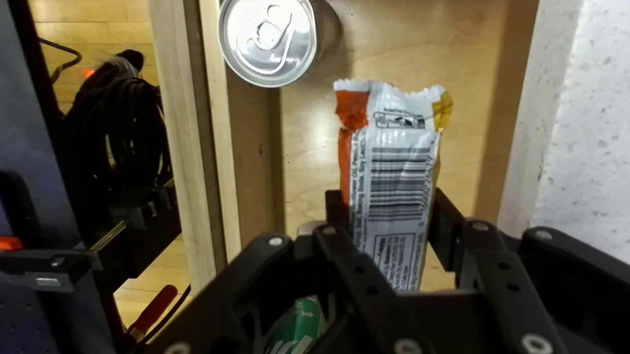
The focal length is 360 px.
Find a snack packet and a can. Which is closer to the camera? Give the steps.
Snack packet: pixel (394, 172), depth ≈ 14.1 cm
Can: pixel (267, 42), depth ≈ 18.8 cm
Depths: 14.1 < 18.8
Closer to the camera: snack packet
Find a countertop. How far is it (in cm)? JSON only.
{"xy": [585, 162], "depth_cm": 14.0}
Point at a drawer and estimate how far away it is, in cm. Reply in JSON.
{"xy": [253, 162], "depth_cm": 27.3}
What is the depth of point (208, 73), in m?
0.21
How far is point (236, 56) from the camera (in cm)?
19.5
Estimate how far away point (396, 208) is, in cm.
14.7
